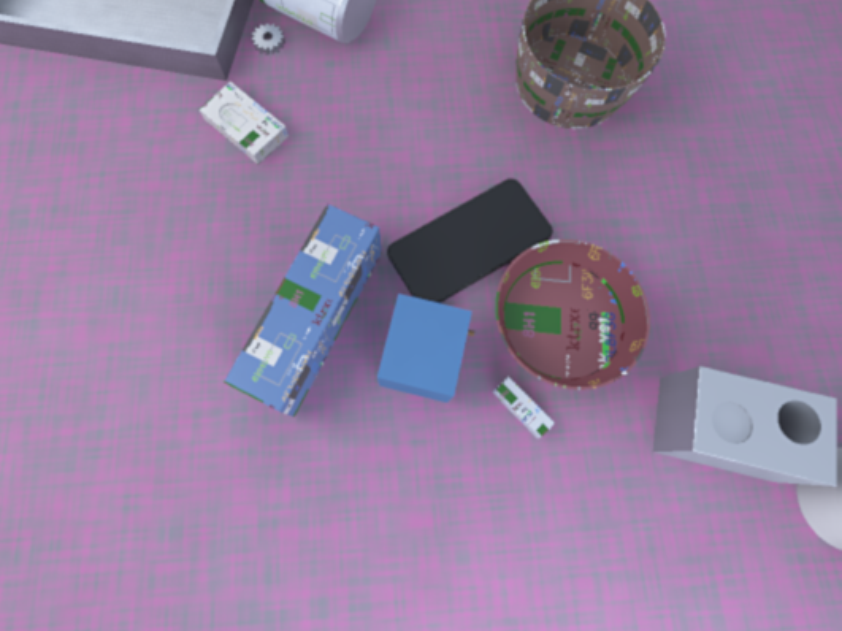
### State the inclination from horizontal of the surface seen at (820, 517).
90 deg.

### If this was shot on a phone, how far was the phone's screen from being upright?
76 deg.

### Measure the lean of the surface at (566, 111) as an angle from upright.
8 deg.

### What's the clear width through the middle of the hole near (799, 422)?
3.1 centimeters.

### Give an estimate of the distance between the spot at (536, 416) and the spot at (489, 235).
16.5 centimeters.

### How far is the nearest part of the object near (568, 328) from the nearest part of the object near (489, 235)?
1.4 centimeters.

